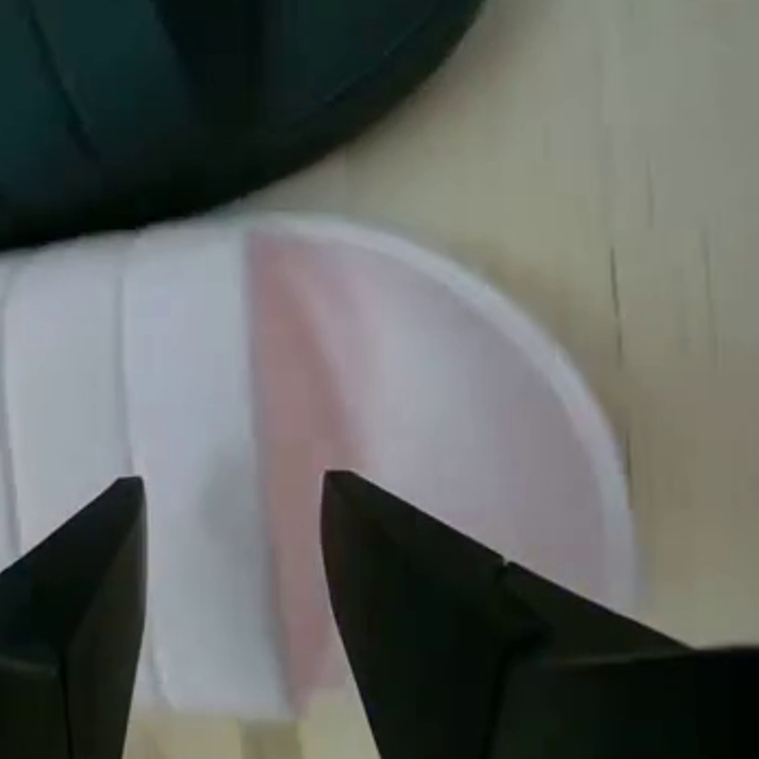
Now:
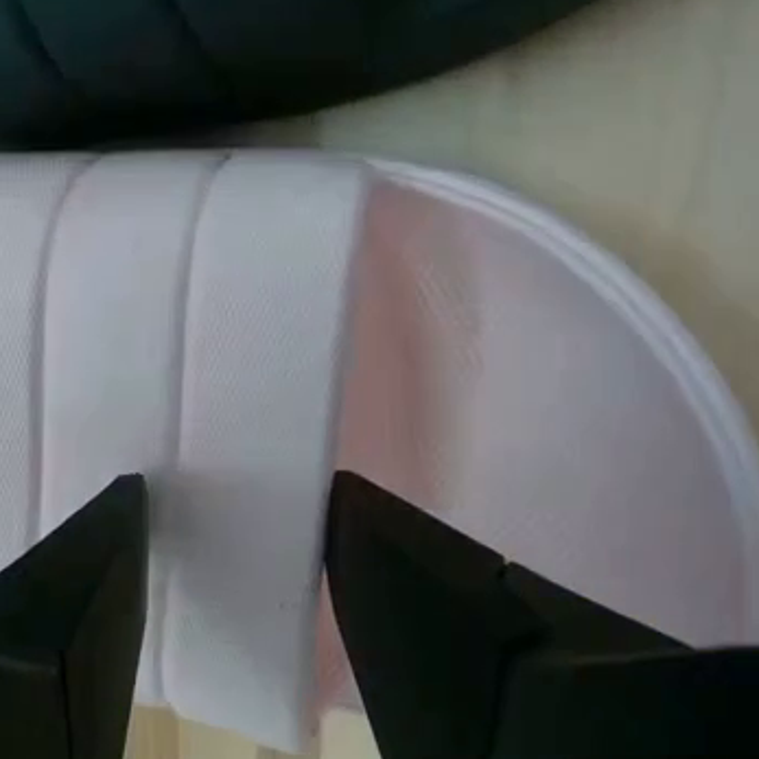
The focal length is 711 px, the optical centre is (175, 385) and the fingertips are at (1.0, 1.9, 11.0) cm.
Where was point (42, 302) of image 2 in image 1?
[2, 386]
